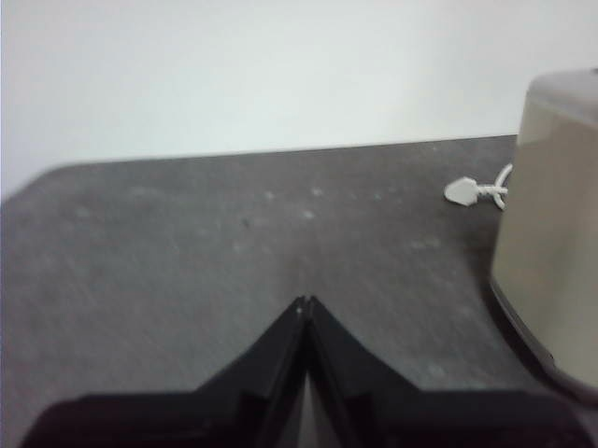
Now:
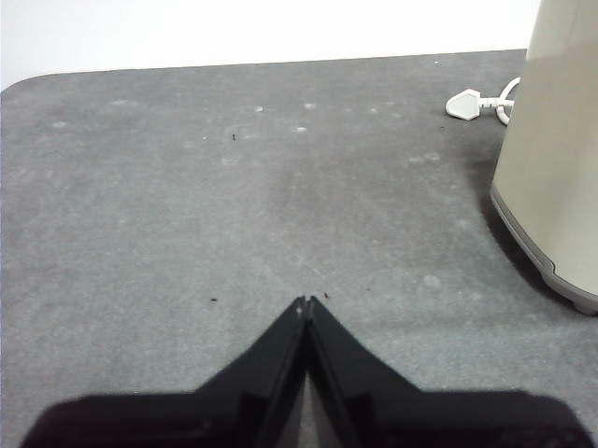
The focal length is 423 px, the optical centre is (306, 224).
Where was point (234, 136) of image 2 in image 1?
[246, 223]
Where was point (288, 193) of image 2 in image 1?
[296, 279]
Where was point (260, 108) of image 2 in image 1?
[271, 195]
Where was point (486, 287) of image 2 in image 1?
[490, 378]
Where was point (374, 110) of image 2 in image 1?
[377, 196]
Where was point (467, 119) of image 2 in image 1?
[466, 205]
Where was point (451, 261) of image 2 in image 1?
[455, 351]
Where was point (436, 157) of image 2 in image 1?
[438, 243]
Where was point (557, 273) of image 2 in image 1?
[556, 363]
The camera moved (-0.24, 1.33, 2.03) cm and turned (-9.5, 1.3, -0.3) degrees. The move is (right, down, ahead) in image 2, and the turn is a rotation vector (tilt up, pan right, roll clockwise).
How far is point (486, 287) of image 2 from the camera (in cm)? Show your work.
Same point in image 1: (490, 378)
Lens distortion: small
Without the rotation = (490, 378) rotated by (9.5, -1.3, 0.3) degrees = (470, 302)
Parallax in x = 470 − 486 = -16 px
Pixels from centre = 470 − 306 = 164 px
Depth = (focal length × move right − pixels from centre × move ahead) / parallax = (423 × (-0.24) − 164 × 2.03) / (-16) = (-101.52 − 332.92) / (-16) = -434.44 / (-16) = 27.2 cm
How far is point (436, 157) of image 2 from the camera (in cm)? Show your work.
Same point in image 1: (438, 243)
Lens distortion: small
Without the rotation = (438, 243) rotated by (9.5, -1.3, 0.3) degrees = (428, 173)
Parallax in y = 173 − 157 = 16 px
Pixels from centre = 173 − 224 = -51 px
Depth = (focal length × move down − pixels from centre × move ahead) / parallax = (423 × 1.33 − (-51) × 2.03) / 16 = (562.59 − (-103.53)) / 16 = 666.12 / 16 = 41.6 cm
